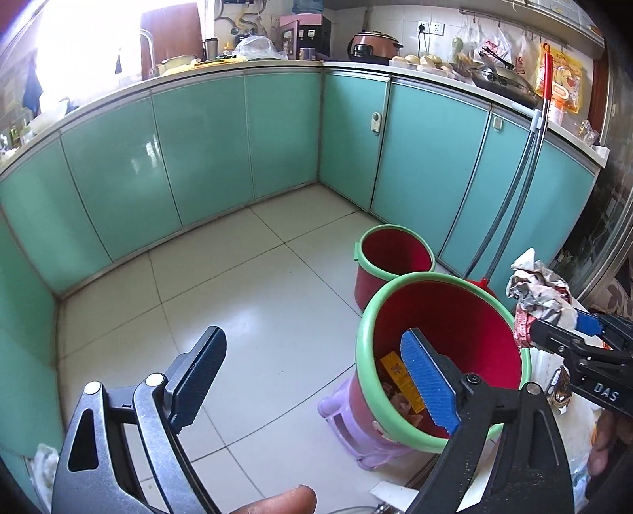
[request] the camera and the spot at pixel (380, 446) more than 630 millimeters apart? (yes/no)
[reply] no
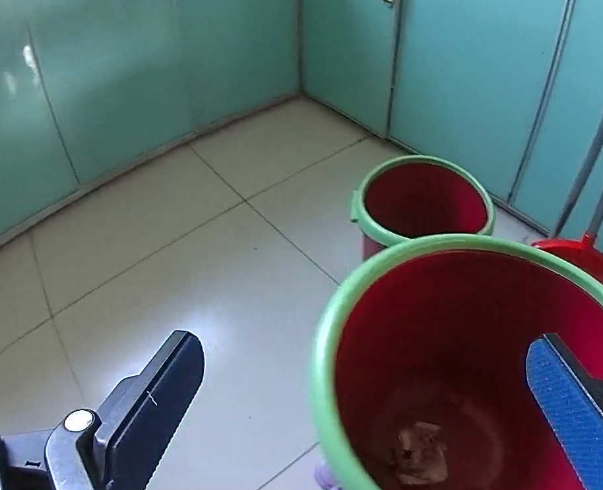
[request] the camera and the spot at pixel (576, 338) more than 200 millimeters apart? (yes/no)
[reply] yes
